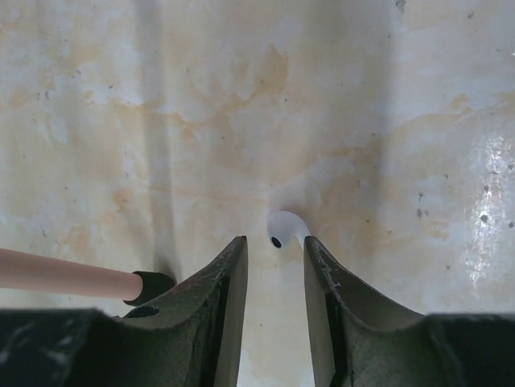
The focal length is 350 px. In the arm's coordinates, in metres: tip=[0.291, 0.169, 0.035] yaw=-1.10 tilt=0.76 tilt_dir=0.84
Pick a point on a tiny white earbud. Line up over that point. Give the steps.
Tiny white earbud: at (286, 226)
Where the gripper would land: (289, 232)
Offset right in the picture ≈ -0.002 m
Offset up in the picture ≈ 0.002 m
Picture right, in the arm's axes = (cos(yaw), sin(yaw)) = (cos(-1.10), sin(-1.10)) = (0.454, -0.891)
Picture up, in the arm's axes = (-sin(yaw), cos(yaw)) = (0.891, 0.454)
Move = offset right * picture right + offset up * picture up = -0.002 * (0.454, -0.891) + 0.002 * (0.891, 0.454) = (0.001, 0.003) m
Target = tip + move = (0.291, 0.169) + (0.001, 0.003) = (0.292, 0.172) m
Length of the move = sqrt(0.001^2 + 0.003^2) = 0.003 m
Lined up before moving (within 0.02 m)? 0.003 < 0.02, so yes
